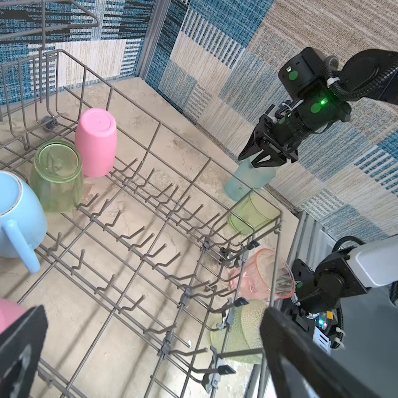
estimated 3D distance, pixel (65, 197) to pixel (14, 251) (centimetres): 9.5
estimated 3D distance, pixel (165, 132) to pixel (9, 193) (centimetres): 50.7
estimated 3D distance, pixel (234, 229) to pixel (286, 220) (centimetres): 21.9
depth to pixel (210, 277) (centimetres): 47.0
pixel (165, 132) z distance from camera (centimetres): 67.1
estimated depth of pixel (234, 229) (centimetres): 59.0
